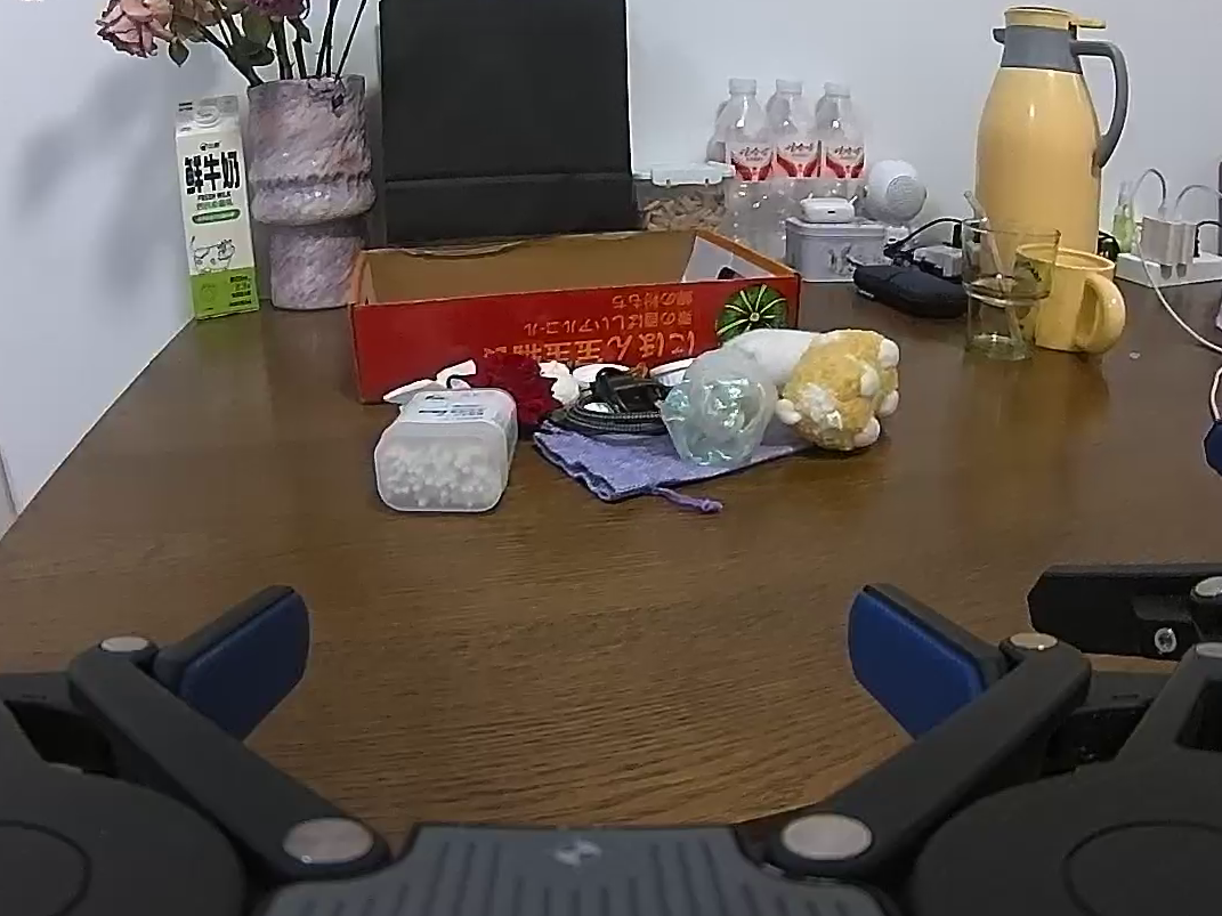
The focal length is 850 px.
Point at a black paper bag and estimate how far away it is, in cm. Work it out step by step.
Location: (506, 111)
Edges: (380, 77), (627, 65)
Size in the image = √((627 − 380)² + (77 − 65)²) = 247 px
Physical size ≈ 25.1 cm
Distance from the camera = focal length × physical size / size in the image = 850 × 25.1 / 247 = 86.4 cm
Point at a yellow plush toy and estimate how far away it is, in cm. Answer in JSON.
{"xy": [840, 390], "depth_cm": 46.4}
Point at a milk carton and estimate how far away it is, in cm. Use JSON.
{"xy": [215, 225], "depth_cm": 82.8}
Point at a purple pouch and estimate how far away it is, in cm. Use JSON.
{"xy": [629, 461], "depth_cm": 46.7}
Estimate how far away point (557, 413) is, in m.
0.523
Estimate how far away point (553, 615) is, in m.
0.345
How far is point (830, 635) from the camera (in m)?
0.323
